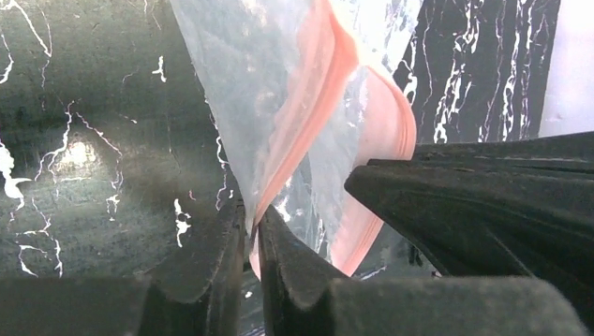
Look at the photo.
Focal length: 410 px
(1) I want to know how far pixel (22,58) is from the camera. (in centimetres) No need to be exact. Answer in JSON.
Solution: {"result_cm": 19}
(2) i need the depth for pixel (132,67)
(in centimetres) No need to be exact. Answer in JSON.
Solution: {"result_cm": 23}
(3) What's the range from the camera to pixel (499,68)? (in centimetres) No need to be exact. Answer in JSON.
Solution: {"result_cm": 53}
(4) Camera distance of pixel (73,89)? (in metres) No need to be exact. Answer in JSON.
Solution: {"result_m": 0.21}
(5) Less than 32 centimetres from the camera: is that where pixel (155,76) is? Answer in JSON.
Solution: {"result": true}
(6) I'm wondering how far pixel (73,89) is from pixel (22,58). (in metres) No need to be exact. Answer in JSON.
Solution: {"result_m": 0.03}
